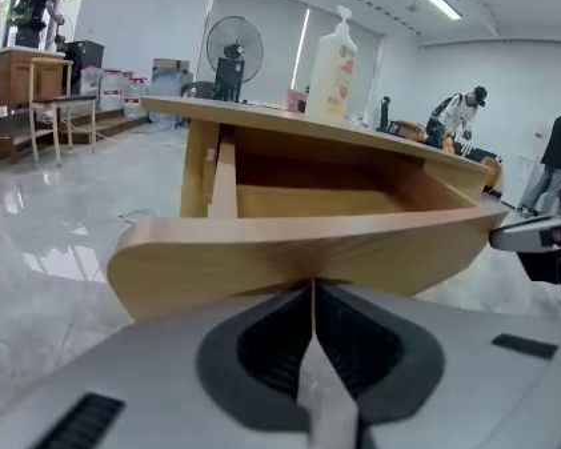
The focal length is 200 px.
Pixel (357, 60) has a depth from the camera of 303.4 centimetres.
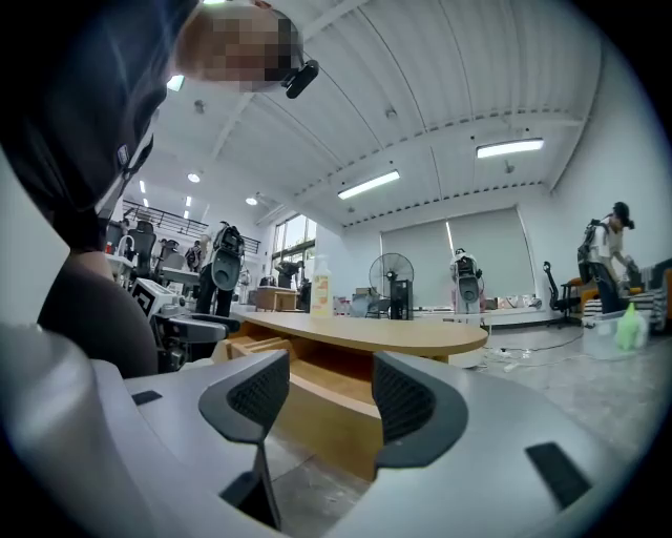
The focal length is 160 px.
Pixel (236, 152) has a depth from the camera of 211.4 centimetres.
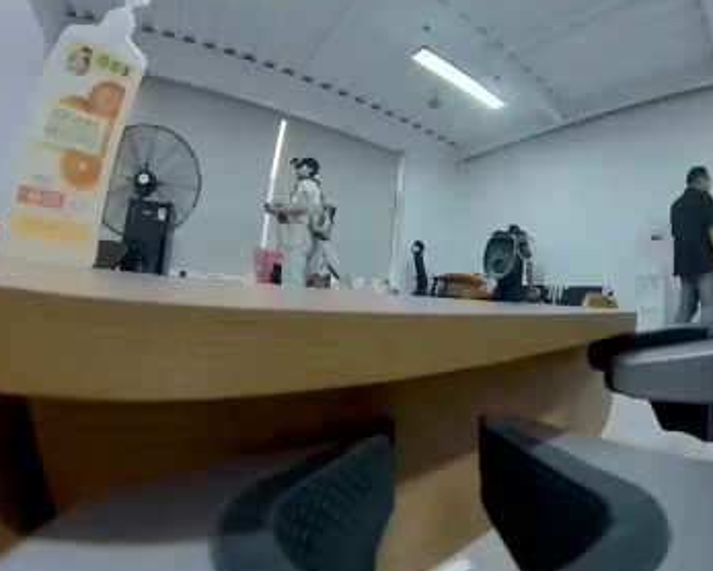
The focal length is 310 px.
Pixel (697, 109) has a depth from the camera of 160.5 centimetres.
